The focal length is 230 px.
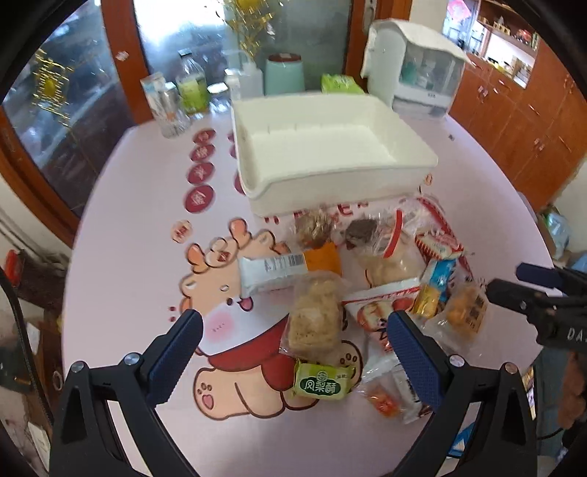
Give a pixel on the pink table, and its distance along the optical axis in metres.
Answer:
[121,228], 0.328 metres

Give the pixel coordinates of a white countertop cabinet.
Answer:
(415,62)

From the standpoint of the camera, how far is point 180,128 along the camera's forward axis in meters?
0.464

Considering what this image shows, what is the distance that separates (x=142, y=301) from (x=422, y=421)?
0.421 meters

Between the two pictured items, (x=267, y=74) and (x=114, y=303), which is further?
(x=267, y=74)

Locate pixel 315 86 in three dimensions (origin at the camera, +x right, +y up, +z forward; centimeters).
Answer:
(7.7, 53.5, 60.2)

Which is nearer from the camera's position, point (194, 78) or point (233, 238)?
point (233, 238)

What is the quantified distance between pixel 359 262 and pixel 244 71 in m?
0.528

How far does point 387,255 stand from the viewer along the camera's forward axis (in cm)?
24.9

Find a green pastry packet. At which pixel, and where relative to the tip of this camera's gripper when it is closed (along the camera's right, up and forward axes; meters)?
(323, 382), offset (0.034, -0.110, 0.083)

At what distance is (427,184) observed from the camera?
0.387m

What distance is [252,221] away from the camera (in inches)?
13.11

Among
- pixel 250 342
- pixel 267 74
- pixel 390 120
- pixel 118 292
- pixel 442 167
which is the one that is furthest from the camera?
pixel 267 74

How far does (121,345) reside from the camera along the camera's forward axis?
9.16 inches

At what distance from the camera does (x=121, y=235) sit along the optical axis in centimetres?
32.1

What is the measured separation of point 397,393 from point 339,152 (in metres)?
0.424

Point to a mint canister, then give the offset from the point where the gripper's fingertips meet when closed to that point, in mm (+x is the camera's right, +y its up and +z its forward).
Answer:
(284, 75), offset (-18, 475, 320)

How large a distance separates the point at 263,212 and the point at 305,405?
26.2 cm

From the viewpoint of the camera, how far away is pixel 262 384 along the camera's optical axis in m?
0.226

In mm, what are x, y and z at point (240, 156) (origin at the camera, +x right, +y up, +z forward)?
(-72, 129, 294)

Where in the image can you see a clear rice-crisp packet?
[316, 316]

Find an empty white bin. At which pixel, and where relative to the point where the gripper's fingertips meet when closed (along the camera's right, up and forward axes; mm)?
(341, 176), offset (66, 130, 154)

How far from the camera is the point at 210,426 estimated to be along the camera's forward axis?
19.5 centimetres
